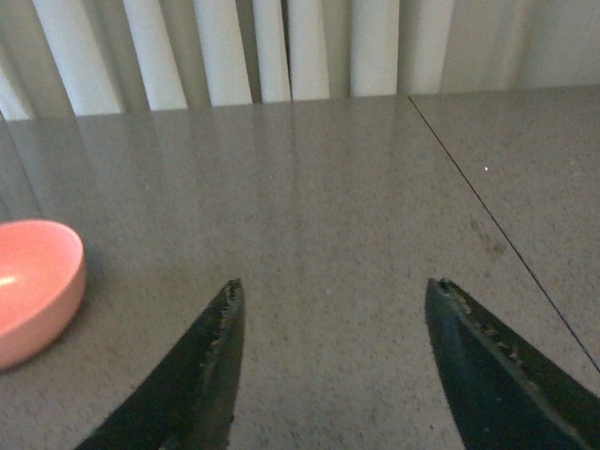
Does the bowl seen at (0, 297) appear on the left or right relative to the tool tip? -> left
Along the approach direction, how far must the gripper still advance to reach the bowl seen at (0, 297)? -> approx. 7.7 in
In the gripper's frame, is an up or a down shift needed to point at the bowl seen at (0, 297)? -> down
